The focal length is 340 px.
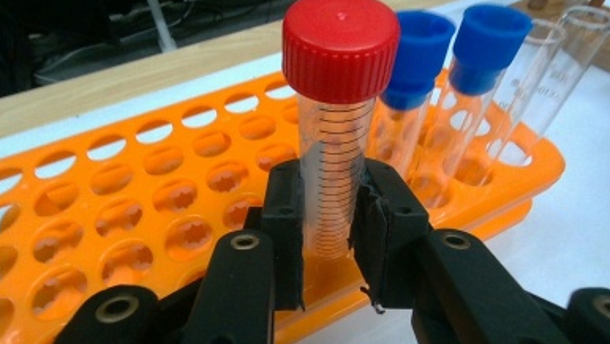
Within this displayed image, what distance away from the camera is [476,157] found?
0.472 ft

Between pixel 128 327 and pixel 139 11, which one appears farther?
pixel 139 11

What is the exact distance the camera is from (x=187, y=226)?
13.1 cm

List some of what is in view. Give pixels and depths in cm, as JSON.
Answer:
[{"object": "orange rack", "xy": [122, 224], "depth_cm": 13.4}, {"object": "red cap", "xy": [340, 52], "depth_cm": 4.8}]

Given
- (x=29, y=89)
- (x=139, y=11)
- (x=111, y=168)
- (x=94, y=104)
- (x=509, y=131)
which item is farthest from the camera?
(x=139, y=11)

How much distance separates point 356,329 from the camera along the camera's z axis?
0.147 meters

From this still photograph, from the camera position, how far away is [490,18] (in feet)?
0.288

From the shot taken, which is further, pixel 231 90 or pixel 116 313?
pixel 231 90

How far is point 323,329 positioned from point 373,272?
78mm

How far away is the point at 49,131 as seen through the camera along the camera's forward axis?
24.1 cm

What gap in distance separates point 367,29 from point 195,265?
0.321 ft

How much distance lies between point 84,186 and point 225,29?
1.699 m

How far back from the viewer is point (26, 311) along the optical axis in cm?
10.8

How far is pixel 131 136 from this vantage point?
0.534ft

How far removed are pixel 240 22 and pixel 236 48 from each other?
149.9cm

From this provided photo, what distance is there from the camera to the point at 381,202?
0.079 metres

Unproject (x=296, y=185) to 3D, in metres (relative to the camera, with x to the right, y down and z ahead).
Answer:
(-0.002, 0.003, 0.087)

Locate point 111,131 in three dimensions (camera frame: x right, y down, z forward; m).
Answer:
(-0.094, -0.020, 0.165)
